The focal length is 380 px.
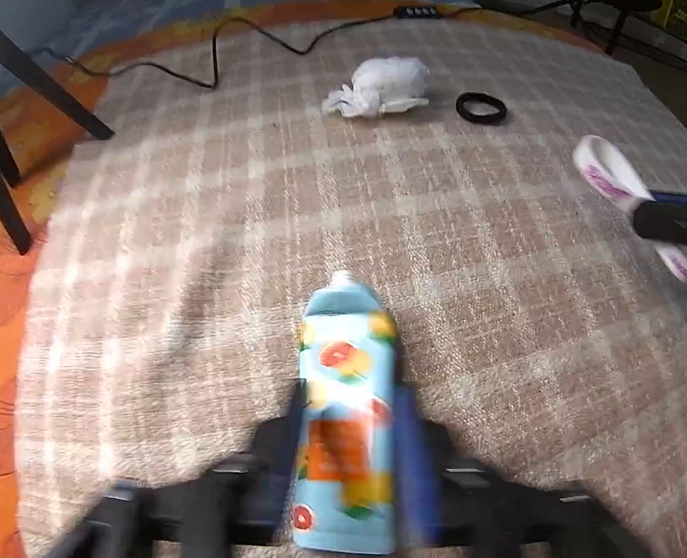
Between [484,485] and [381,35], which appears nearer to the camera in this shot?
[484,485]

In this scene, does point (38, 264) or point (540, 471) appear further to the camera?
point (38, 264)

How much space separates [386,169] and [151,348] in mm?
154

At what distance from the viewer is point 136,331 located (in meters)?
0.155

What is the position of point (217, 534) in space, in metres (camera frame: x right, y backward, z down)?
(-0.023, -0.053, 0.045)

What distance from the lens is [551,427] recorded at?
134mm

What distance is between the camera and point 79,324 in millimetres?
157

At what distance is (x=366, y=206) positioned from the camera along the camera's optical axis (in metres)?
0.192

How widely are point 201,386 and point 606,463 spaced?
0.599ft

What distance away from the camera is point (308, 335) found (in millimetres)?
127

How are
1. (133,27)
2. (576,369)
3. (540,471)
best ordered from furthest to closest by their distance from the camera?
(133,27)
(576,369)
(540,471)

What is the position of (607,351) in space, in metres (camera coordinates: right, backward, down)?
(0.130, -0.151, 0.035)

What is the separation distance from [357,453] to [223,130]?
8.32 inches

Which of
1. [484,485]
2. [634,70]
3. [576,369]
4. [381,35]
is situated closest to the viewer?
[484,485]

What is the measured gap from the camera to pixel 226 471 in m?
0.072

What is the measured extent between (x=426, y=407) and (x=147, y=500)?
0.108 meters

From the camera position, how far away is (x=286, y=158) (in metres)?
0.212

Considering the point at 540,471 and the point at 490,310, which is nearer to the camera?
the point at 540,471

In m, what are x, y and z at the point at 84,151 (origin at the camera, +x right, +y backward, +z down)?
(-0.197, -0.227, -0.099)

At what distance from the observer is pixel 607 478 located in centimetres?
12.1

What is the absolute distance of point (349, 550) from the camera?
0.096m

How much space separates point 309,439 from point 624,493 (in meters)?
0.149

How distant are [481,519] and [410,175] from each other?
0.592 feet
